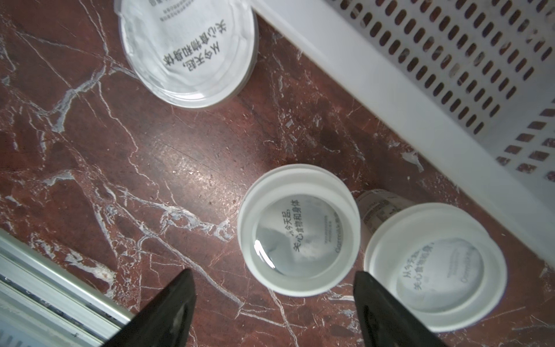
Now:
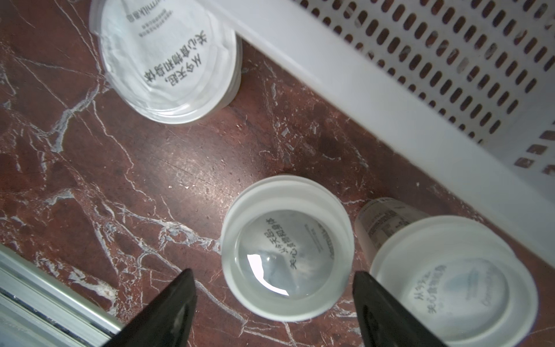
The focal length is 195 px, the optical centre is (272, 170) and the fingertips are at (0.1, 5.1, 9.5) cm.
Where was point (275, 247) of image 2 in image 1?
[284, 226]
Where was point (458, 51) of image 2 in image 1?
[451, 57]
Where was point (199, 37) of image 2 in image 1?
[219, 26]
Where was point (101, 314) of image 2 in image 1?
[98, 296]
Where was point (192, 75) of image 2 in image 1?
[210, 62]
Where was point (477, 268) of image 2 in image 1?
[458, 249]
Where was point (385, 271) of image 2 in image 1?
[379, 253]
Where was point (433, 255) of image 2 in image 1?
[421, 237]
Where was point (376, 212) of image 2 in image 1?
[370, 202]
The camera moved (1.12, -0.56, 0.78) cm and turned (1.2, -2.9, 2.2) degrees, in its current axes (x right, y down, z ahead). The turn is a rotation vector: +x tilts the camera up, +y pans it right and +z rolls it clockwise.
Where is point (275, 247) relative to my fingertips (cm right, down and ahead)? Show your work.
Match in image 1: (284, 226)
Lens distortion: small
With the camera's turn undone = (284, 226) rotated by (-1.2, 2.9, -2.2) degrees = (296, 230)
Shift in x = 296 - 275 = 21 px
Pixels from centre = 296 - 272 = 24 px
Depth = (focal length * move right - pixels from centre * move ahead) / shift = (195 * 1.12 - 24 * 0.78) / 21 = (218.4 - 18.72) / 21 = 199.68 / 21 = 9.5 cm
Right of the camera ≈ 0.1 cm
Down from the camera ≈ 3.5 cm
From the fingertips = (right, down, depth) - fingertips = (0.1, 3.5, 9.5) - (0.1, 5.1, 9.5) = (0.0, -1.6, 0.0) cm
Between the fingers? maybe
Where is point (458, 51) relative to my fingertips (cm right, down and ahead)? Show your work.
Match in image 1: (451, 57)
Lens distortion: small
With the camera's turn undone = (451, 57) rotated by (-1.2, 2.9, -2.2) degrees = (463, 50)
Shift in x = 463 - 458 = 5 px, too small to triangulate
Estimated depth ≈ 13.6 cm
Right of the camera ≈ 13.0 cm
Down from the camera ≈ -7.7 cm
From the fingertips = (right, down, depth) - fingertips = (13.0, -7.7, 13.6) - (0.1, 5.1, 9.5) = (12.9, -12.8, 4.1) cm
Between the fingers? no
